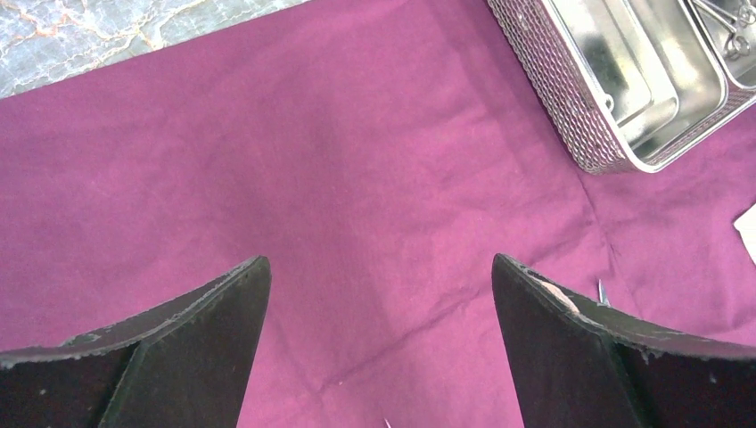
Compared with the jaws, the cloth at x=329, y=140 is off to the left.
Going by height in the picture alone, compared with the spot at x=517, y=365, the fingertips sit higher.
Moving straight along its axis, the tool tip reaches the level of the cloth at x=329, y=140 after 177 millimetres.
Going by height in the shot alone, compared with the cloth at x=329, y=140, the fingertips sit lower.
